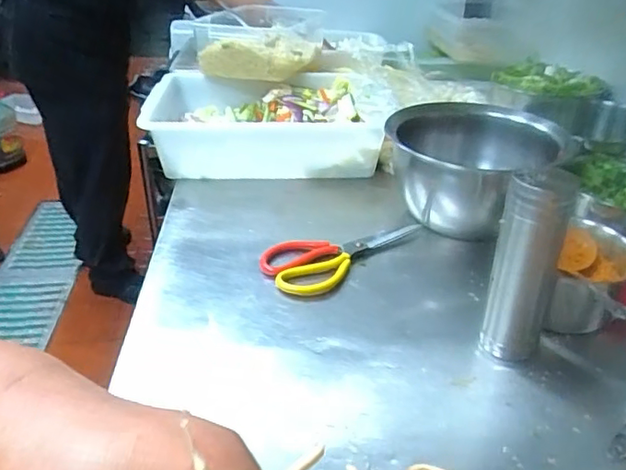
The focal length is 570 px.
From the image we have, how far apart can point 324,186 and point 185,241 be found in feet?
0.925

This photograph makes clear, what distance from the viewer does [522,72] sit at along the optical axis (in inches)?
45.43

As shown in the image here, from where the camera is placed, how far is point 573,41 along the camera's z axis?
1410 mm

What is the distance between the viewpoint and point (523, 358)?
2.043ft

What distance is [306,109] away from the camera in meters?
1.122

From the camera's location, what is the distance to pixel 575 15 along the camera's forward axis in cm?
137.9

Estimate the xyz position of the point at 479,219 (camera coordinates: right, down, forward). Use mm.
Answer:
(238, -22, 813)

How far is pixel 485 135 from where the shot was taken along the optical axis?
91.9cm

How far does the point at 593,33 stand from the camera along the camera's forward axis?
4.498ft

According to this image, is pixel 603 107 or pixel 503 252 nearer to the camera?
pixel 503 252

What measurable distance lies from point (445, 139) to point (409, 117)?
0.232ft

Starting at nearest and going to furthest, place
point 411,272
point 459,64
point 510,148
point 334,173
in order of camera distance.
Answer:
point 411,272 < point 510,148 < point 334,173 < point 459,64

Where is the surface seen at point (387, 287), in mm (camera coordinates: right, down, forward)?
(99, 69, 756)

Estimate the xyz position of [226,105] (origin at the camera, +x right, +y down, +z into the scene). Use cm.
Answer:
(-18.5, -27.5, 120.3)

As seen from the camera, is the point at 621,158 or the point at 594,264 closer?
the point at 594,264

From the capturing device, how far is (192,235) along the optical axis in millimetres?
849

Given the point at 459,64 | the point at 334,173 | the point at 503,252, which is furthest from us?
the point at 459,64

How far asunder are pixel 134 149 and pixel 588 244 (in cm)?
153.8

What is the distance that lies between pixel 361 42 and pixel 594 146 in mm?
838

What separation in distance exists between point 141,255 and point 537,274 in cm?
175.8

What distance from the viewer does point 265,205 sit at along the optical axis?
0.952 m

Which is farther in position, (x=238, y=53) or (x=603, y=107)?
(x=238, y=53)

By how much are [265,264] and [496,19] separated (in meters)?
1.063
